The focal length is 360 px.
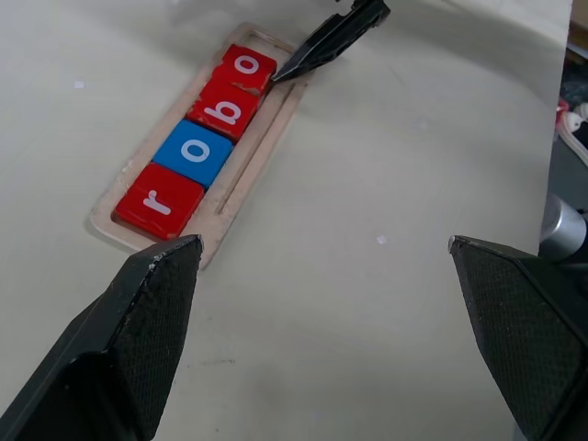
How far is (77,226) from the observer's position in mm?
160

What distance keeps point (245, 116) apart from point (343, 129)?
6.0 cm

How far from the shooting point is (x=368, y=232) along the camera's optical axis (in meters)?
0.198

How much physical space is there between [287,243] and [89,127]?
11.7 cm

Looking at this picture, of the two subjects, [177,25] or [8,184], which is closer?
[8,184]

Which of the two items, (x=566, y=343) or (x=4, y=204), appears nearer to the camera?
(x=566, y=343)

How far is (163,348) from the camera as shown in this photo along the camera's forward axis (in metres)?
0.074

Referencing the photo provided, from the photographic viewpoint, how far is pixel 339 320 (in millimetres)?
174

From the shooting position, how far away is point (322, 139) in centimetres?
21.5

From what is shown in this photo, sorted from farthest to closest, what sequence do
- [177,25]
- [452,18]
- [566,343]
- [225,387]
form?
[452,18] → [177,25] → [225,387] → [566,343]

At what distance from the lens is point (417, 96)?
24.9cm

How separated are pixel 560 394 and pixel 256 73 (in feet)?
0.680

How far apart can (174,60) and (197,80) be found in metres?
0.021

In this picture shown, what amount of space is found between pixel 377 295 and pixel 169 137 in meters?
0.134

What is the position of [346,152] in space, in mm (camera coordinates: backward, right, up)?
(-216, 31, 42)

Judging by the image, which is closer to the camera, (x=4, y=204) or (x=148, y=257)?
(x=148, y=257)

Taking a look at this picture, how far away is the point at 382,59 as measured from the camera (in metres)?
0.254

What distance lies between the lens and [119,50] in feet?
0.686

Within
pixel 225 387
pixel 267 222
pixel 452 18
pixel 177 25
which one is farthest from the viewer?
pixel 452 18

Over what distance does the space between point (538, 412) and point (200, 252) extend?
0.085 metres

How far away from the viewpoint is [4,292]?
0.143 meters

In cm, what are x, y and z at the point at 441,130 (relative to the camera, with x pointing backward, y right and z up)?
(-24.2, 9.8, 6.1)

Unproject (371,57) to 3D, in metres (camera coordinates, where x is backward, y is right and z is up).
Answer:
(-0.251, 0.053, 0.115)
